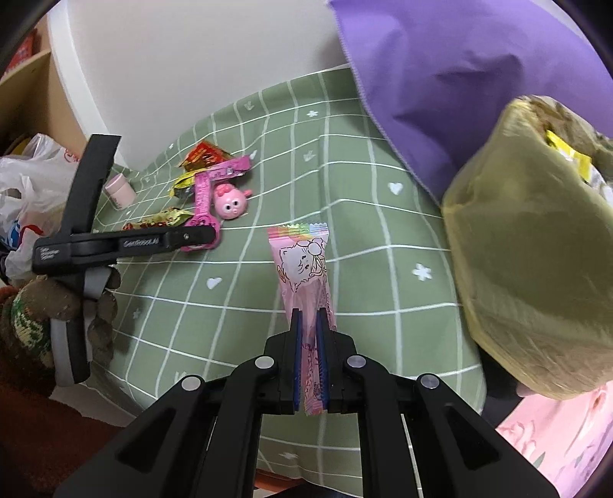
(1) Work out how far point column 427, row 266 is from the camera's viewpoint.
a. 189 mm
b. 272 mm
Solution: a.
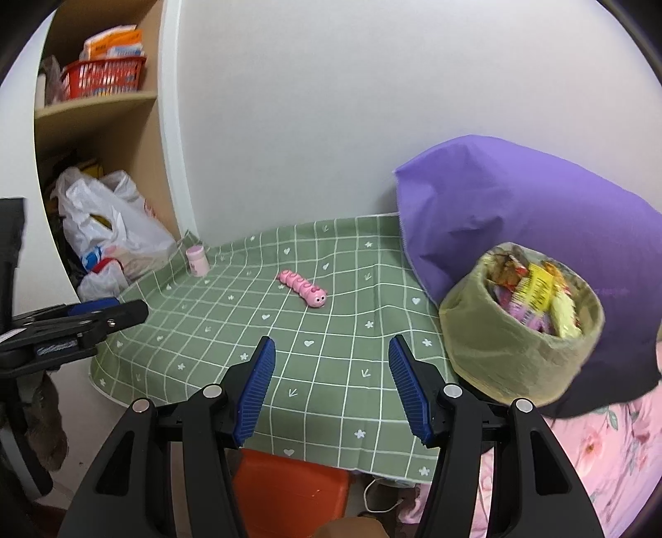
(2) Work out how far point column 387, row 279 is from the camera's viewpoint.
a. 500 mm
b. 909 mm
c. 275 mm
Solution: a.
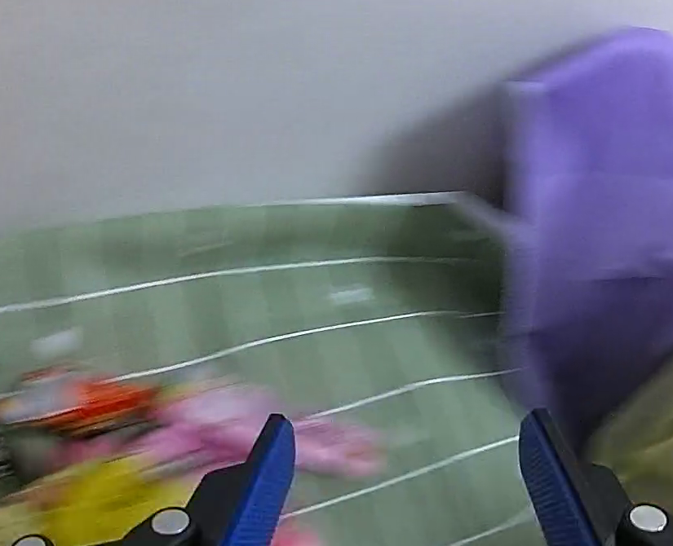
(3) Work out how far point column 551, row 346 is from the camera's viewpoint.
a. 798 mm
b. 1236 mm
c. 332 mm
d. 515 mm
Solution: c.
